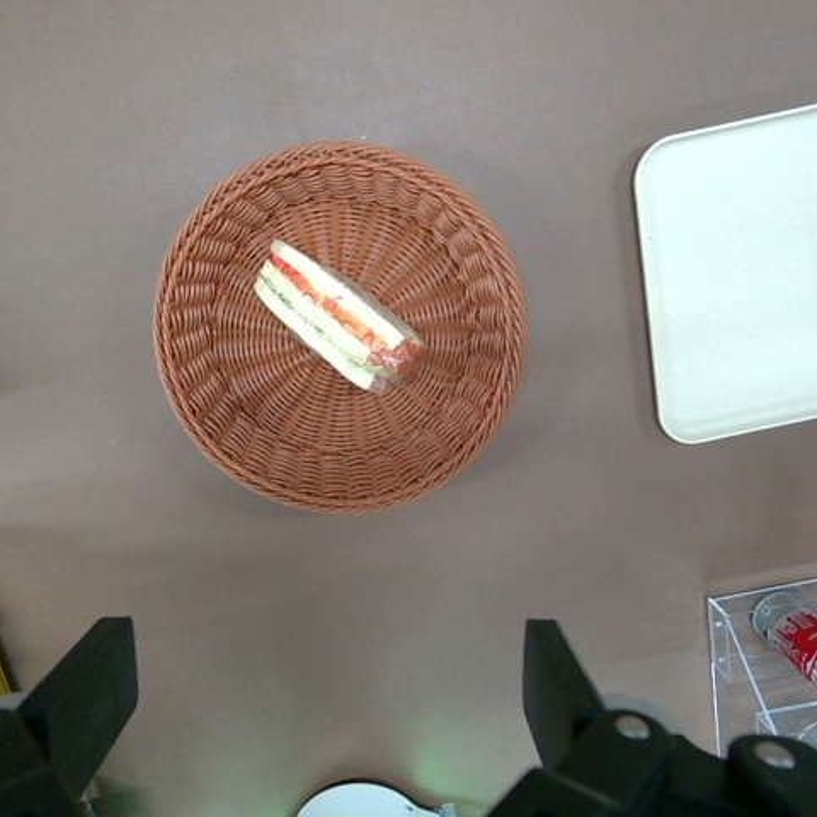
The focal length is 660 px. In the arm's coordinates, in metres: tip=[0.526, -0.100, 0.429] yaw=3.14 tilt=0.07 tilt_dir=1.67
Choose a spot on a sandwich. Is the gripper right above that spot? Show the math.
Sandwich: at (337, 317)
Spot straight below the gripper: (360, 389)
Error right in the image ≈ -0.015 m
Error up in the image ≈ 0.047 m
Image right, in the arm's axes = (cos(yaw), sin(yaw)) = (cos(3.14), sin(3.14)) = (-1.000, 0.002)
Image up, in the arm's axes = (-sin(yaw), cos(yaw)) = (-0.002, -1.000)
Move = error right × image right + error up × image up = -0.015 × (-1.000, 0.002) + 0.047 × (-0.002, -1.000) = (0.015, -0.047) m
Target = tip + move = (0.526, -0.100) + (0.015, -0.047) = (0.541, -0.147) m
Length of the move = √(0.015² + (-0.047)²) = 0.049 m
Lined up (within 0.02 m)? 0.049 ≥ 0.02, so no
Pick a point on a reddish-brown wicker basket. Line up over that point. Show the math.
Reddish-brown wicker basket: at (244, 433)
Spot straight below the gripper: (360, 389)
Error right in the image ≈ -0.104 m
Error up in the image ≈ -0.057 m
Image right, in the arm's axes = (cos(yaw), sin(yaw)) = (cos(3.14), sin(3.14)) = (-1.000, 0.002)
Image up, in the arm's axes = (-sin(yaw), cos(yaw)) = (-0.002, -1.000)
Move = error right × image right + error up × image up = -0.104 × (-1.000, 0.002) + (-0.057) × (-0.002, -1.000) = (0.104, 0.057) m
Target = tip + move = (0.526, -0.100) + (0.104, 0.057) = (0.630, -0.043) m
Length of the move = √(0.104² + 0.057²) = 0.119 m
Lined up before moving (within 0.02 m)? 0.119 ≥ 0.02, so no
